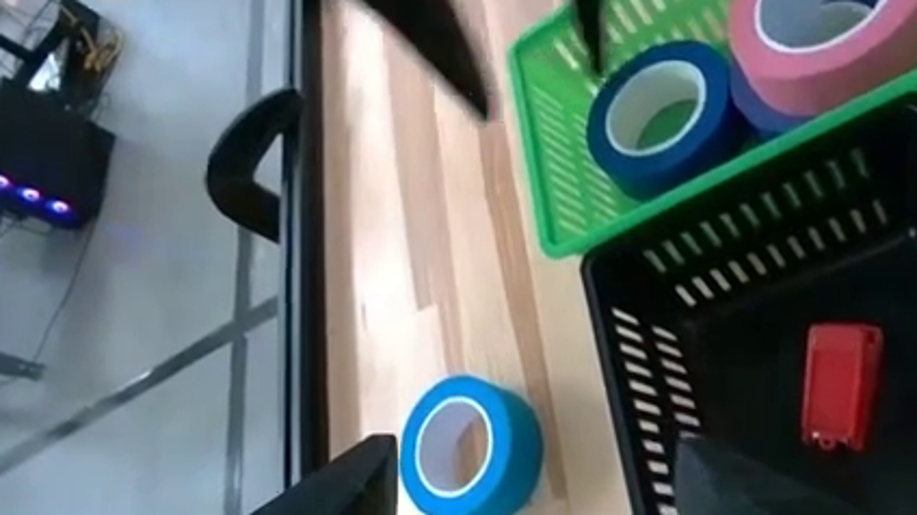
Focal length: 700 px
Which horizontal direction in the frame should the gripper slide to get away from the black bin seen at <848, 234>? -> Left
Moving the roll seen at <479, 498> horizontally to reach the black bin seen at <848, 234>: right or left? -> Right
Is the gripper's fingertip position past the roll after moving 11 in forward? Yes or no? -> Yes
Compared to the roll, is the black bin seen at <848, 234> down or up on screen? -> Up
